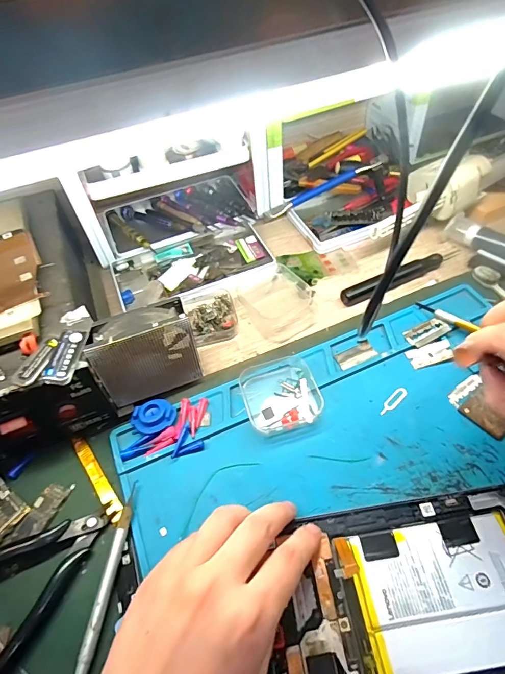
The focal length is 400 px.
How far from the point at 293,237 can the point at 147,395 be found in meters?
0.264

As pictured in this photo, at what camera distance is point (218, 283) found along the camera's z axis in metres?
0.437

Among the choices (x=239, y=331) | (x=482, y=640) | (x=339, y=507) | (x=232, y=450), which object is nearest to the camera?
(x=482, y=640)

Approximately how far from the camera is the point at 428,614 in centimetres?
24.5

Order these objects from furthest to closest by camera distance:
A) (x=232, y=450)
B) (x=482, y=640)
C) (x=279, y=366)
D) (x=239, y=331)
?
(x=239, y=331) → (x=279, y=366) → (x=232, y=450) → (x=482, y=640)

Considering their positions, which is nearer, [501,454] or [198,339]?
[501,454]

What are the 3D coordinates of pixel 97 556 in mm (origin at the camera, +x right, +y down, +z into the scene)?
(-111, 157, 285)

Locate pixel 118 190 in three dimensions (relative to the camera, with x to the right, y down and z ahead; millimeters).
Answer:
(-145, -159, 434)

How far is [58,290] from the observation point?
1.086 ft

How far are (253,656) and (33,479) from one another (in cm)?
22.6

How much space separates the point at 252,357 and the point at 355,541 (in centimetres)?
17.9

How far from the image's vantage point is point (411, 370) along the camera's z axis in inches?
14.12

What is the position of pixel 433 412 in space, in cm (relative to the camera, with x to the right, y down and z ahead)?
(15.1, 6.3, 33.3)

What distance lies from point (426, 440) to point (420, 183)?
30.6 centimetres

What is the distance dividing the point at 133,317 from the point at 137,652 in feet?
0.664

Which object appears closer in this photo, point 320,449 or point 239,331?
point 320,449

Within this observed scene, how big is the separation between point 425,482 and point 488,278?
0.765 ft

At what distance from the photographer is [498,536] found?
26.7 cm

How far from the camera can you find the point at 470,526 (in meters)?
0.273

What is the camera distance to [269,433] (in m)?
0.326

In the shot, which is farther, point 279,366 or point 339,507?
point 279,366

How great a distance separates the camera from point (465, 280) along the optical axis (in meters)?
0.421

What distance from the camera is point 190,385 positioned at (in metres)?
0.365
